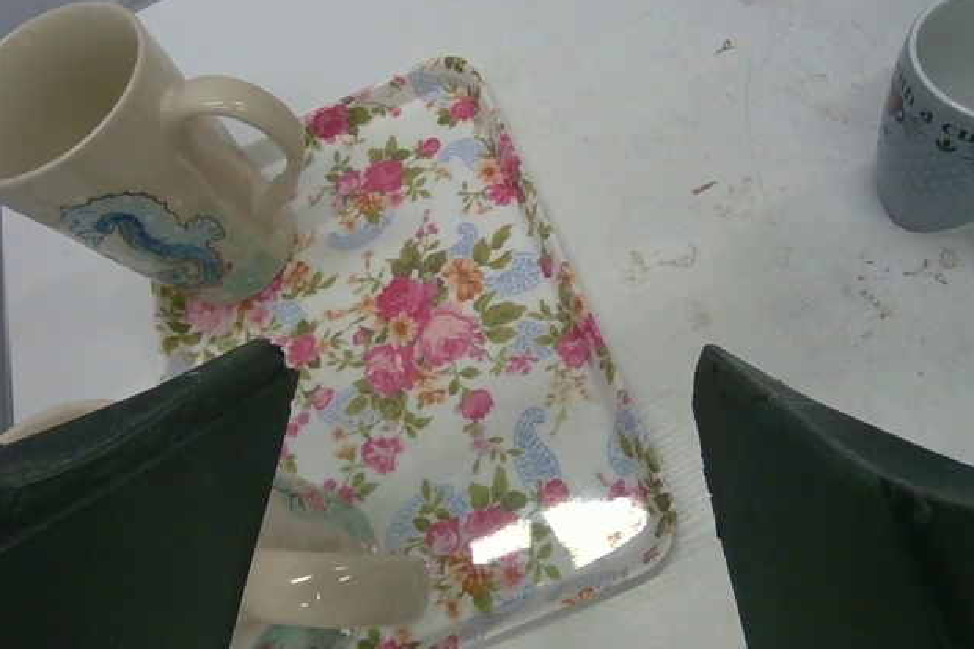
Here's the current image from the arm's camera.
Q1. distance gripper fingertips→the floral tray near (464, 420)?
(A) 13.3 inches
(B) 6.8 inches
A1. B

